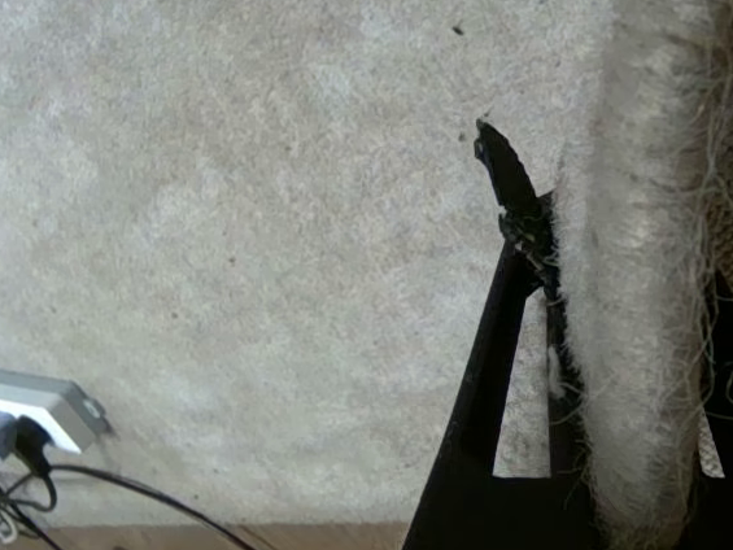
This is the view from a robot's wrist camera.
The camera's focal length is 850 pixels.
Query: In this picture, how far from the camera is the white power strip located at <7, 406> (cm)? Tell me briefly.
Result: The white power strip located at <7, 406> has a depth from the camera of 73.8 cm.
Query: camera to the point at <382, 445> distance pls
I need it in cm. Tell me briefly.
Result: The point at <382, 445> lies at roughly 54.5 cm from the camera.
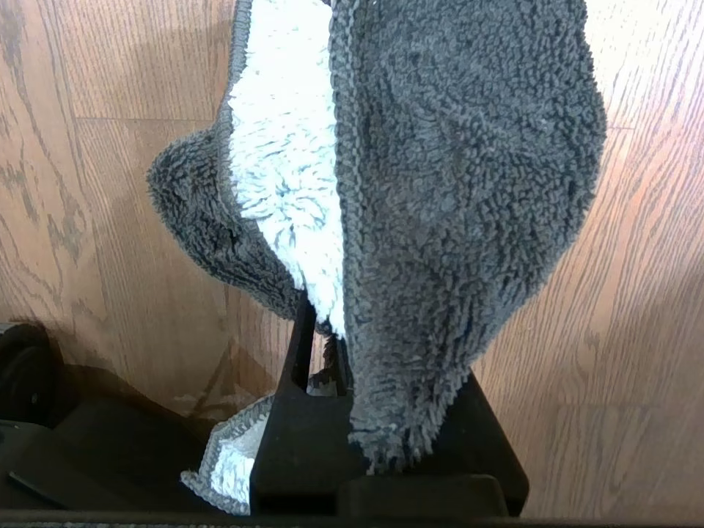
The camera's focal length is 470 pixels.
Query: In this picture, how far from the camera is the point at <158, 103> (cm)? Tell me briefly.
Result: The point at <158, 103> has a depth from the camera of 41.0 cm.
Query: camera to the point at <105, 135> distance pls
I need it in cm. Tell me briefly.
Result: The point at <105, 135> lies at roughly 41.9 cm from the camera.
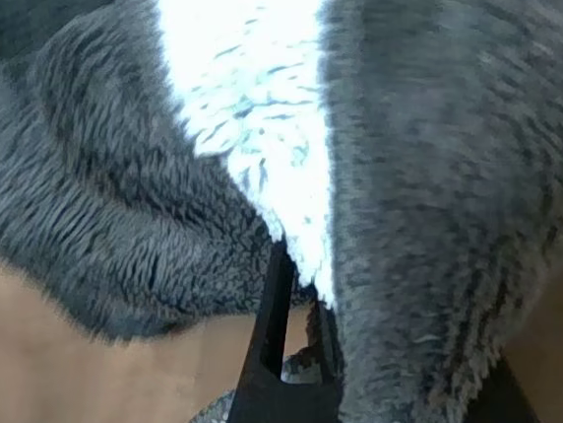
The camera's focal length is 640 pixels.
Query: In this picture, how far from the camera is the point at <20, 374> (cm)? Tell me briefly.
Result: The point at <20, 374> has a depth from the camera of 21.2 cm.
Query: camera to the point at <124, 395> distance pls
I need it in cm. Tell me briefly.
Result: The point at <124, 395> lies at roughly 19.7 cm from the camera.
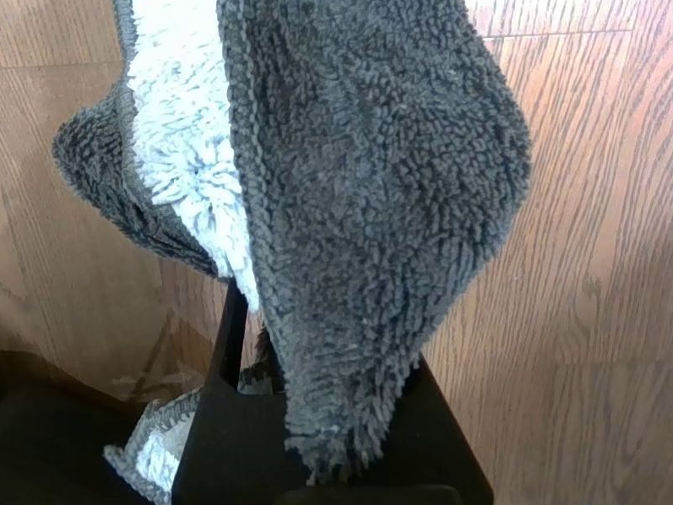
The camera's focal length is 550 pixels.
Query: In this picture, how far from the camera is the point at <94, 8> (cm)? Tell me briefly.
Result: The point at <94, 8> has a depth from the camera of 37.9 cm.
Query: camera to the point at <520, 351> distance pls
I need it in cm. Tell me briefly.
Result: The point at <520, 351> lies at roughly 56.8 cm from the camera.
